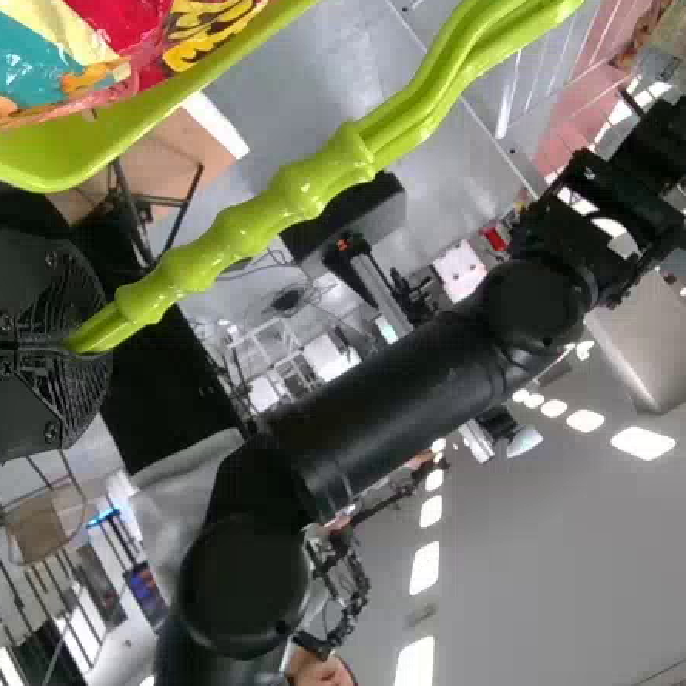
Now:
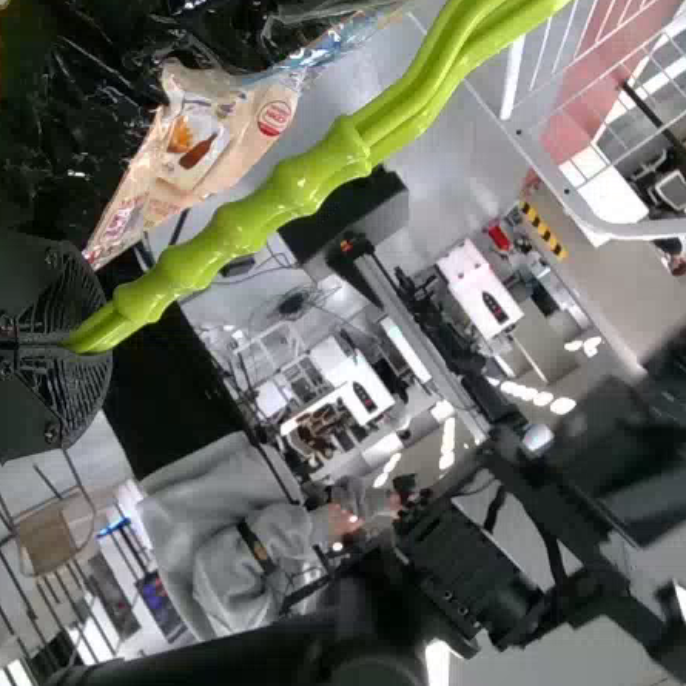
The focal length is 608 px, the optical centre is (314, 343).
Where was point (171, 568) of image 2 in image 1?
[160, 560]
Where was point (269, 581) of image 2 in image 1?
hidden
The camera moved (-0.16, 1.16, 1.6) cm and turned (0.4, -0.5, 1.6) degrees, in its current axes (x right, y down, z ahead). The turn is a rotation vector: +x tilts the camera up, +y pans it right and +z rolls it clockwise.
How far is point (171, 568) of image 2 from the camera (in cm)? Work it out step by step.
Match in image 1: (160, 560)
Lens distortion: small
With the camera's turn undone = (160, 560) rotated by (-0.4, 0.5, -1.6) degrees = (171, 568)
Shift in x = 171 - 171 = 0 px, too small to triangulate
Estimated depth: about 148.8 cm
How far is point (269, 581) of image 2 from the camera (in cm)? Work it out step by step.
Match in image 1: hidden, so can't triangulate
Estimated depth: about 144.1 cm
